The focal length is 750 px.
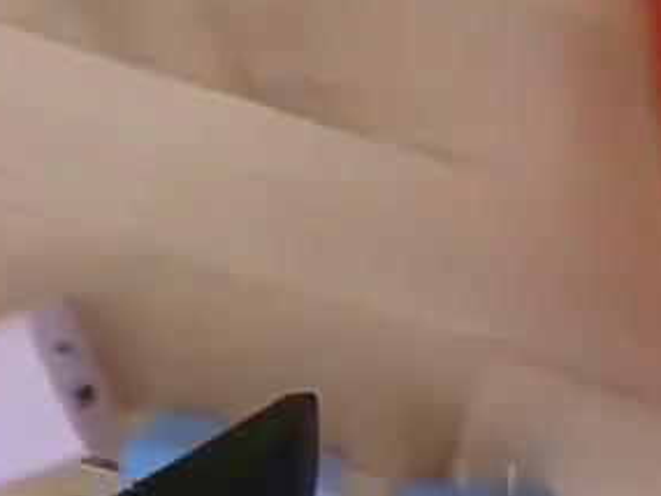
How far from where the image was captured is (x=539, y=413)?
210 millimetres

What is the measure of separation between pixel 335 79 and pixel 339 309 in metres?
0.062

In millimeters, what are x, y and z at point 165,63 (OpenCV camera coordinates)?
(-41, -47, 208)

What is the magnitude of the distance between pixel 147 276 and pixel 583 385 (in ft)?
0.415

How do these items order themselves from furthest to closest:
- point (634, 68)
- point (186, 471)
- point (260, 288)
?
point (260, 288) → point (634, 68) → point (186, 471)

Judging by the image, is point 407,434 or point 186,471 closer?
point 186,471

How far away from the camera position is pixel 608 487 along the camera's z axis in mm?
211

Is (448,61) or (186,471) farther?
(448,61)

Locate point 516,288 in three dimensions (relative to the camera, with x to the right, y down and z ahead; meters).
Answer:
(0.052, 0.011, 0.206)

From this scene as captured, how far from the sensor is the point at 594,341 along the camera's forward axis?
0.674 feet

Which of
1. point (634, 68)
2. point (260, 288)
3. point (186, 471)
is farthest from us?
point (260, 288)

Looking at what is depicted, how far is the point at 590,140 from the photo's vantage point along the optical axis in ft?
0.649

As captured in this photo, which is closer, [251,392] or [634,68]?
[634,68]

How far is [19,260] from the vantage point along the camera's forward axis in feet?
0.725

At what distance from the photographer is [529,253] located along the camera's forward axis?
8.04 inches

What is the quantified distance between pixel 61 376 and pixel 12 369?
1.1 cm

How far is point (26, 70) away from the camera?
0.213 metres

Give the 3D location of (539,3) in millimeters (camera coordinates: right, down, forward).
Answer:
(55, -64, 195)

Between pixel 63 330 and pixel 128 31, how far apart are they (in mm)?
81

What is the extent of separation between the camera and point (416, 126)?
203mm

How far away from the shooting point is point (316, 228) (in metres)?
0.210

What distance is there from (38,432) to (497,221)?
0.131 meters

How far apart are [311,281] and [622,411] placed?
0.097 m
